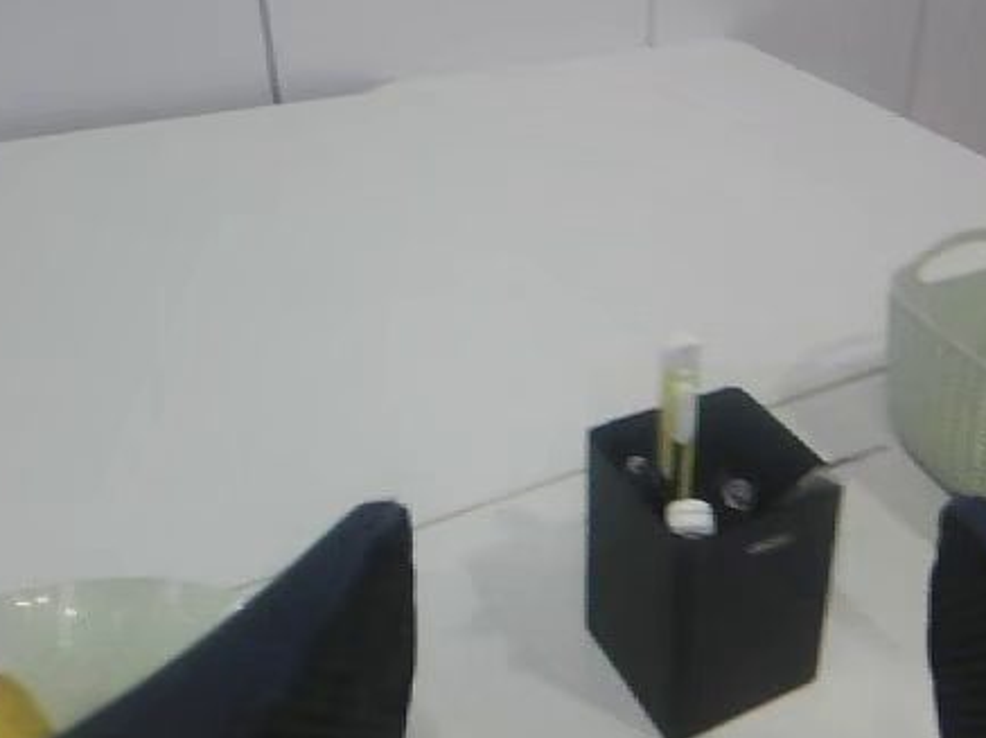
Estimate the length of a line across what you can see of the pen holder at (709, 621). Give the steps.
True size ≈ 12.8 cm
Edge pixels: (714, 393), (714, 725)
Size in the image = 725 - 393 = 332 px
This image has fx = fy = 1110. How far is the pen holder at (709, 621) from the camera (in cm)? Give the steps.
Depth = focal length * true size / size in the image = 1110 * 12.8 / 332 = 42.8 cm
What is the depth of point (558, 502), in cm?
54.7
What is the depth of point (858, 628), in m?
0.486
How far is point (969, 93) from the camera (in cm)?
144.9
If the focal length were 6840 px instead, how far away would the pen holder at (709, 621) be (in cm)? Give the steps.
Depth = focal length * true size / size in the image = 6840 * 12.8 / 332 = 263.7 cm
